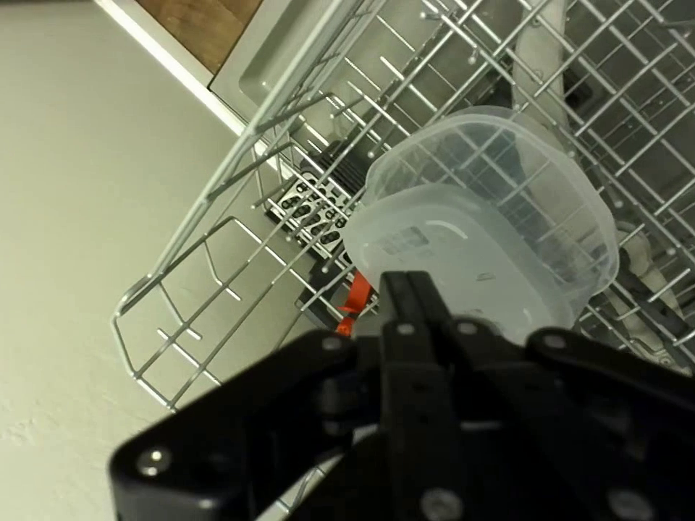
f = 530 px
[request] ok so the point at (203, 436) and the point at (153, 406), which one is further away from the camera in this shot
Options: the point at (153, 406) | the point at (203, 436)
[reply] the point at (153, 406)
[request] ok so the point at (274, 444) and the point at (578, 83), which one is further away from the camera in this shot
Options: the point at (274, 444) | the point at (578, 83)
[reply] the point at (578, 83)
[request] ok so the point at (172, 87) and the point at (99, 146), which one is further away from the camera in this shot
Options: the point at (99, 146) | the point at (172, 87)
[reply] the point at (172, 87)
